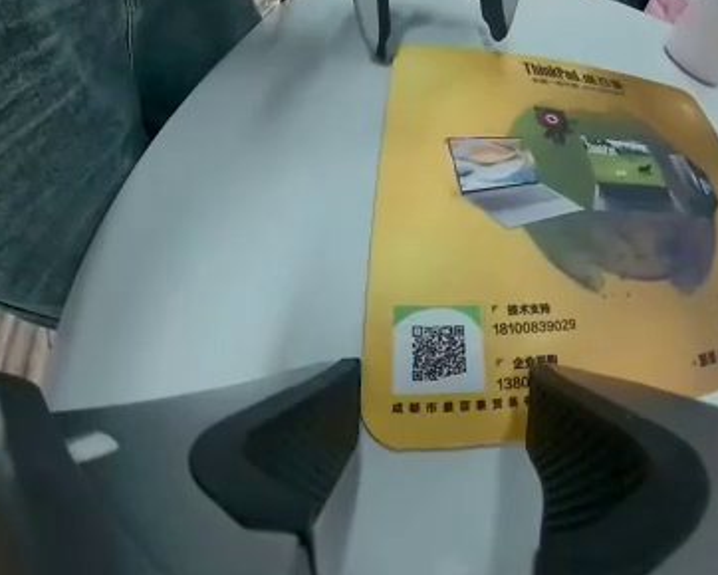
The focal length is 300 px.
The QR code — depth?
approx. 119mm
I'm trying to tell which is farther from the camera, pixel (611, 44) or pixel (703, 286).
pixel (611, 44)
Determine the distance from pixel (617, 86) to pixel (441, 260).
approx. 213mm
